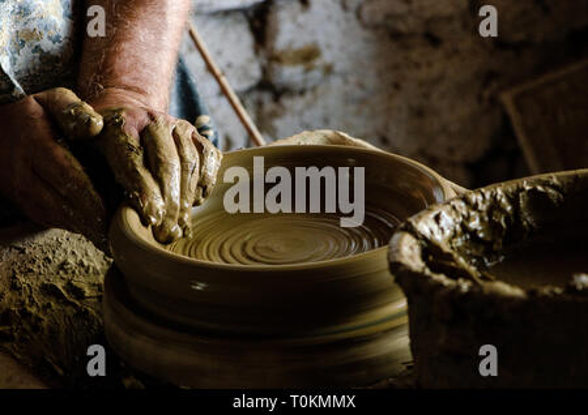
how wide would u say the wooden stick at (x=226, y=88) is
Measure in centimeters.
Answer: 1.1 cm
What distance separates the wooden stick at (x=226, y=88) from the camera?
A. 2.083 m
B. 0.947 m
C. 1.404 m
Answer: C.
